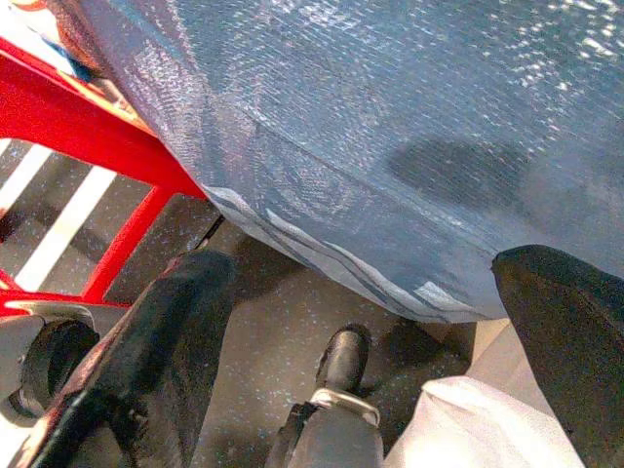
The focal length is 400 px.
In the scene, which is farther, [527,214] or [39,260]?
[39,260]

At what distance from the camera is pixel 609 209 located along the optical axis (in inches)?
5.15

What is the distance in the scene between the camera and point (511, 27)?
0.099 meters

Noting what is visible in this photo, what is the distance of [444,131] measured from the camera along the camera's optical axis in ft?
0.447

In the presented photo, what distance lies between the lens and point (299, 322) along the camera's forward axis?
0.672m

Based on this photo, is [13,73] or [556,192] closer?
[556,192]

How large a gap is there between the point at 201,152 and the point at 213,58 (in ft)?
0.385

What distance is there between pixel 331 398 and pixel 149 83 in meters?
0.303

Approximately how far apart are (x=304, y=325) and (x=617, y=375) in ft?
2.059

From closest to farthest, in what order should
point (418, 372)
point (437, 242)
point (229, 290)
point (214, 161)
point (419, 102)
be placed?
point (229, 290)
point (419, 102)
point (437, 242)
point (214, 161)
point (418, 372)

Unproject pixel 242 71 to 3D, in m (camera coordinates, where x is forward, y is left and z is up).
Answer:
(0.167, 0.030, 0.067)

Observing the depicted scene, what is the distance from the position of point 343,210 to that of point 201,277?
0.154 metres

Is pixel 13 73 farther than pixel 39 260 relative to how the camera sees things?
No

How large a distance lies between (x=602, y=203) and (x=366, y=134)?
85 millimetres

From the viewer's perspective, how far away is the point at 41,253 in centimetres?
73.7

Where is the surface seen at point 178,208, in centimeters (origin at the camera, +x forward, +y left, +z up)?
(70.6, 24.2, 3.8)

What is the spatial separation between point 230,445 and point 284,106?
0.665 metres

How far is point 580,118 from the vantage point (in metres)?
0.109

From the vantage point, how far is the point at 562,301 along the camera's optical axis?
0.248 feet

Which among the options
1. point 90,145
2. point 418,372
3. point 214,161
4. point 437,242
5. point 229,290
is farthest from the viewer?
point 418,372

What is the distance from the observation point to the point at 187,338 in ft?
0.223

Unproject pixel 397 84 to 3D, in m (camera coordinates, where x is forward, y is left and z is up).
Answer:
(0.129, -0.028, 0.048)

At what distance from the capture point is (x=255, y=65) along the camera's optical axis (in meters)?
0.159
